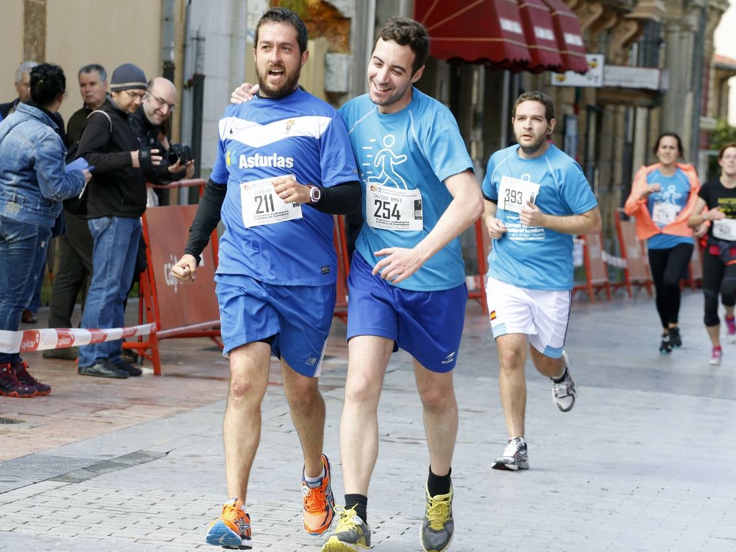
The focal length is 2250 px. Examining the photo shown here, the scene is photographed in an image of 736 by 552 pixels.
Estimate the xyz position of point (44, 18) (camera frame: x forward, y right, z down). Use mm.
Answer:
(19244, -2765, -2207)

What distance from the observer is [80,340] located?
13806mm

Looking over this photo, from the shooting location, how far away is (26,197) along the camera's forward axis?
12865 mm

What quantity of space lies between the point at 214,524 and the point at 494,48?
76.4 ft

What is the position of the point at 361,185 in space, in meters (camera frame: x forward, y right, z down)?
(8.18, -0.02, -0.33)

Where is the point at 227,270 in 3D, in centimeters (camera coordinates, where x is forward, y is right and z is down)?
(812, -51, -2)

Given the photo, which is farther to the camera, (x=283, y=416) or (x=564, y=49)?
(x=564, y=49)

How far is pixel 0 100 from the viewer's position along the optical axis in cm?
1838

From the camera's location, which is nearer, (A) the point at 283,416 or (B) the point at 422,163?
(B) the point at 422,163

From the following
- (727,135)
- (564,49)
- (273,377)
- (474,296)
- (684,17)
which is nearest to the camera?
(273,377)

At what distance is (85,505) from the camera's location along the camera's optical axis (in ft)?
28.6

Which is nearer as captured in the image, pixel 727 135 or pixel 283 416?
pixel 283 416

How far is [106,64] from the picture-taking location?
818 inches

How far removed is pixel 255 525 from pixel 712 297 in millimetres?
11816

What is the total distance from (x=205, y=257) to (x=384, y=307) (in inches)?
338

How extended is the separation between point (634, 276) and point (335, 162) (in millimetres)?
26842

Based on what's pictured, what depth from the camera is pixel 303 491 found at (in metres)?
8.40

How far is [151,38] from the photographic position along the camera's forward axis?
21885 mm

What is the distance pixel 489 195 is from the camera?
12.4 metres

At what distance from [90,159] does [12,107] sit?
349cm

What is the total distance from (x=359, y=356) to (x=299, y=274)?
1.19 ft

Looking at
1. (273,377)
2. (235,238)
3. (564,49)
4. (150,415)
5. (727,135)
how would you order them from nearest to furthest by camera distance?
(235,238)
(150,415)
(273,377)
(564,49)
(727,135)

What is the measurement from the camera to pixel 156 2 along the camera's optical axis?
22.0 meters
